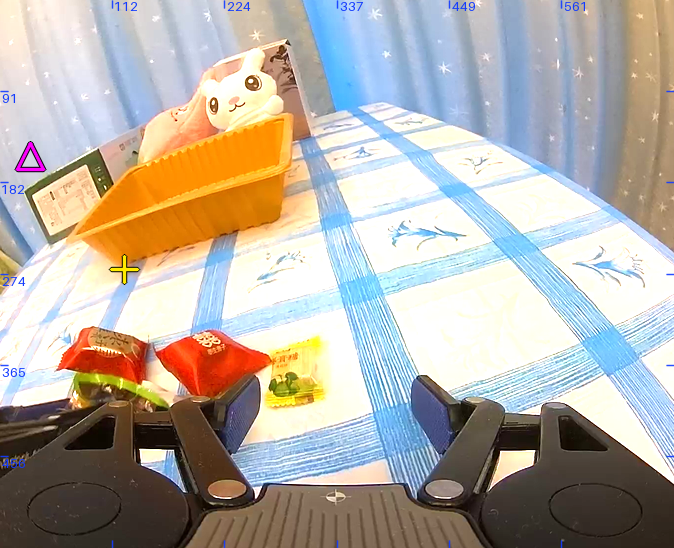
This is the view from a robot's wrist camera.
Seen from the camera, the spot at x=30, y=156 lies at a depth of 904 mm.
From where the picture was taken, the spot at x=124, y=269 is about 384 mm away.
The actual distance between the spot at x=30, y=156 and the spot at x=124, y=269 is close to 1041 mm.
